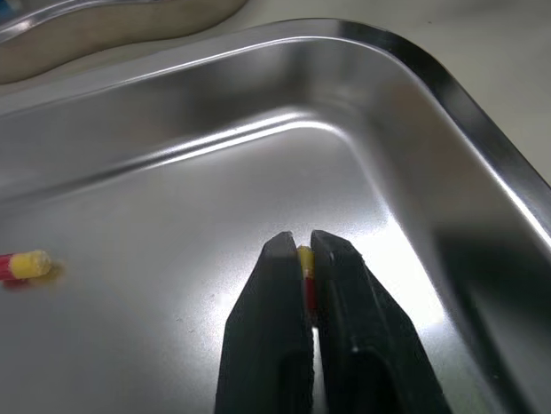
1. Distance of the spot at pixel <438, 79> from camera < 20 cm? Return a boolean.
true
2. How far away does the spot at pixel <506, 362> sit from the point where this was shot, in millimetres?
Roughly 83 mm from the viewpoint.
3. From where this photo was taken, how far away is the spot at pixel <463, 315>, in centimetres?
Its depth is about 9 cm.
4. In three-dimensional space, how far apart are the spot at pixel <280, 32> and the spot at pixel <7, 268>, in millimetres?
Roughly 119 mm in a straight line.
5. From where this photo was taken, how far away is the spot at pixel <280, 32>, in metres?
Roughly 0.12 m from the viewpoint.
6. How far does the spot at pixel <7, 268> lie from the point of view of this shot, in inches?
The camera is 4 in from the spot at pixel <7, 268>.
